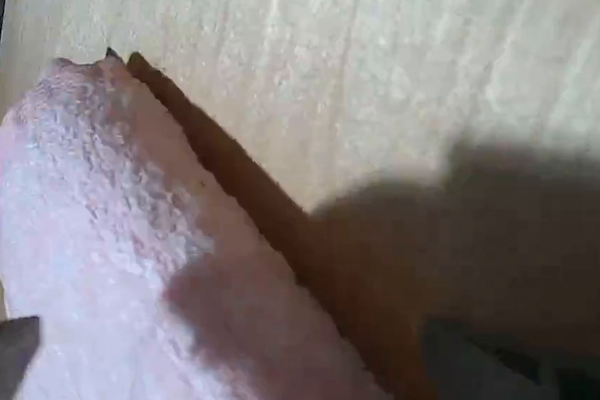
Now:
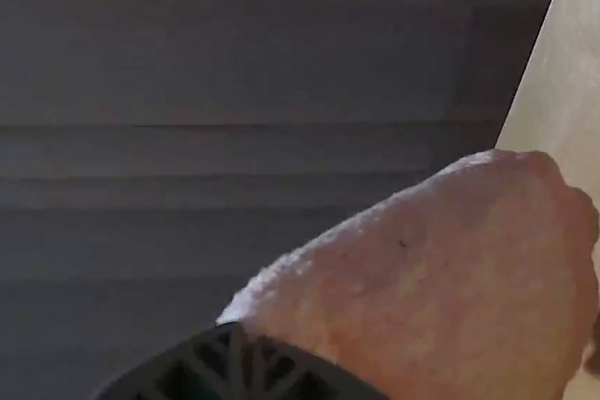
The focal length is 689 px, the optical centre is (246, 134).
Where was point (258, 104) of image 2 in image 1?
out of view
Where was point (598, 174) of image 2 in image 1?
hidden
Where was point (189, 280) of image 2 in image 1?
out of view
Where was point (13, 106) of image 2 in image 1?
out of view
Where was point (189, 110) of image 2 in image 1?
out of view
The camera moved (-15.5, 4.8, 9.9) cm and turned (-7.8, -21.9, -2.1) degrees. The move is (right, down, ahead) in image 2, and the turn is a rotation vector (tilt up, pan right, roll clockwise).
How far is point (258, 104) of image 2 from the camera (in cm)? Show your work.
In image 1: out of view, so can't triangulate
Estimated depth ≈ 104.3 cm
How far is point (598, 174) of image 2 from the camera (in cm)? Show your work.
In image 1: hidden, so can't triangulate
Estimated depth ≈ 32.1 cm
